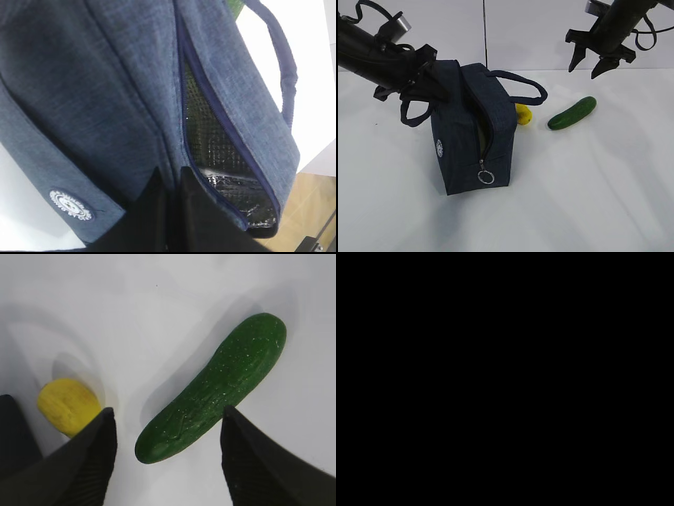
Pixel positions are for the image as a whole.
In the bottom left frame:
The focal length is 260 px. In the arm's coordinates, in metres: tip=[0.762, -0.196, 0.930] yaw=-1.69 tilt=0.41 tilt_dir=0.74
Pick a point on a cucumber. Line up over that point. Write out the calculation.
Cucumber: pixel (220, 386)
Going straight down, the gripper lands at: (203, 381)
Error right in the picture ≈ 0.015 m
Error up in the picture ≈ -0.002 m
Picture right, in the arm's axes = (cos(yaw), sin(yaw)) = (cos(-1.69), sin(-1.69)) = (-0.119, -0.993)
Picture up, in the arm's axes = (-sin(yaw), cos(yaw)) = (0.993, -0.119)
Move = error right × picture right + error up × picture up = 0.015 × (-0.119, -0.993) + (-0.002) × (0.993, -0.119) = (-0.004, -0.015) m
Target = tip + move = (0.762, -0.196) + (-0.004, -0.015) = (0.758, -0.211) m
Distance to move = √((-0.004)² + (-0.015)²) = 0.016 m
Lined up to begin with (within 0.02 m)? 0.016 < 0.02, so yes
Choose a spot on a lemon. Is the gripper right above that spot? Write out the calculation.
Lemon: pixel (68, 406)
Going straight down, the gripper lands at: (203, 381)
Error right in the picture ≈ -0.136 m
Error up in the picture ≈ -0.033 m
Picture right, in the arm's axes = (cos(yaw), sin(yaw)) = (cos(-1.69), sin(-1.69)) = (-0.119, -0.993)
Picture up, in the arm's axes = (-sin(yaw), cos(yaw)) = (0.993, -0.119)
Move = error right × picture right + error up × picture up = -0.136 × (-0.119, -0.993) + (-0.033) × (0.993, -0.119) = (-0.017, 0.139) m
Target = tip + move = (0.762, -0.196) + (-0.017, 0.139) = (0.745, -0.057) m
Distance to move = √((-0.017)² + 0.139²) = 0.140 m
Lined up (within 0.02 m)? 0.140 ≥ 0.02, so no
